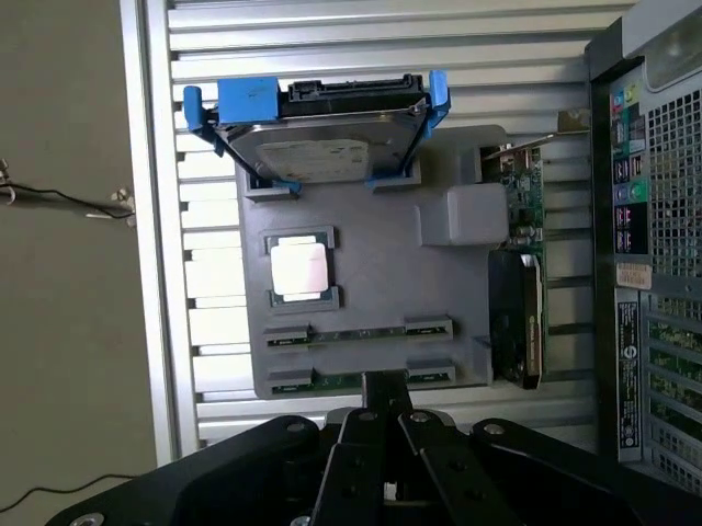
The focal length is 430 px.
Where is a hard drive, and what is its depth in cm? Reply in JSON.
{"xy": [315, 132], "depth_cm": 20.6}
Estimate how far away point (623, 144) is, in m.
0.321
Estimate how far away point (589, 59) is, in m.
0.334
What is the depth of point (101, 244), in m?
1.230
